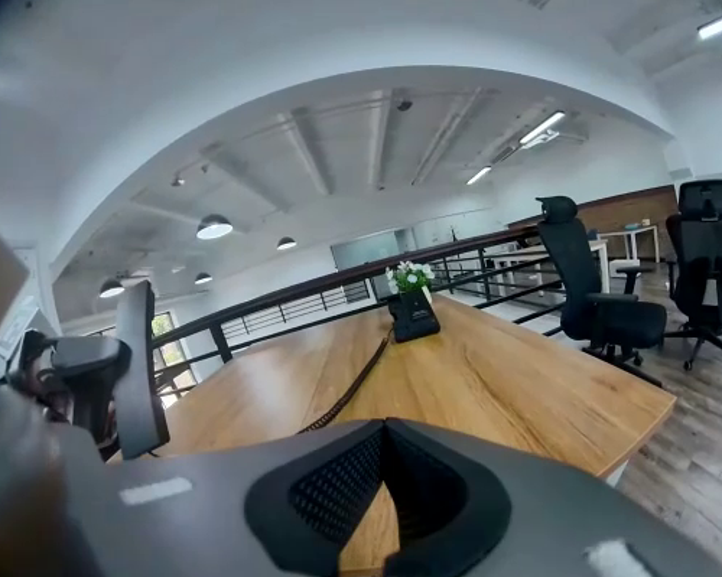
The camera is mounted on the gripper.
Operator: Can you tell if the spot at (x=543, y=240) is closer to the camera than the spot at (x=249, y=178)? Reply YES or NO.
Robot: YES
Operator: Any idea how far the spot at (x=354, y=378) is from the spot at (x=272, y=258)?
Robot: 7.03 m
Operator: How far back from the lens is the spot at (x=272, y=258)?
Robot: 6.77 m
